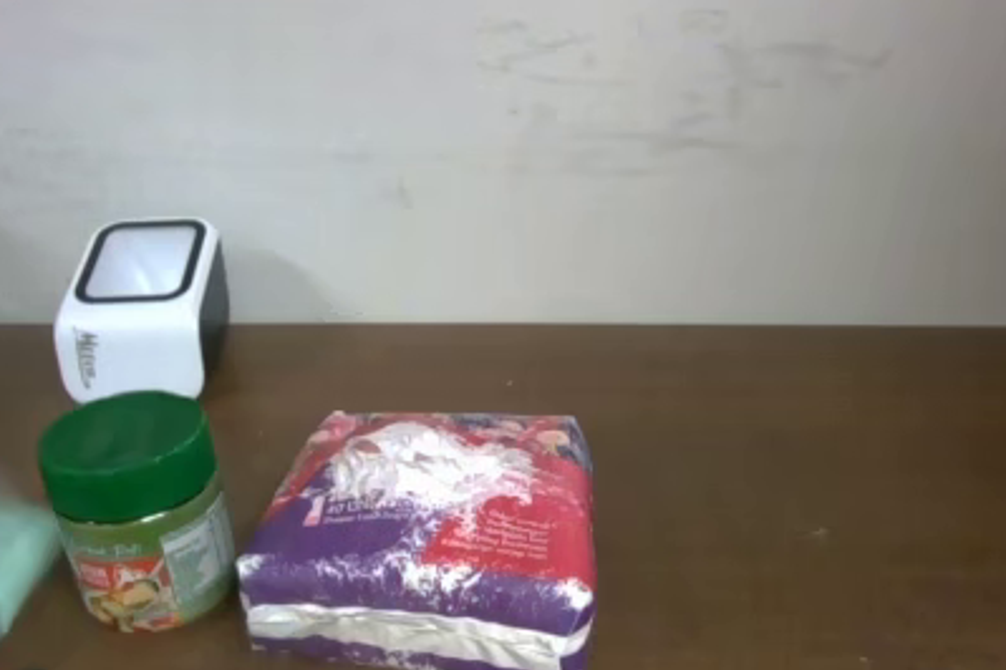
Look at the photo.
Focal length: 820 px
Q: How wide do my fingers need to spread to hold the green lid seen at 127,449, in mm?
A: 61
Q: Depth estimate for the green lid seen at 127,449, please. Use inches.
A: 12.3
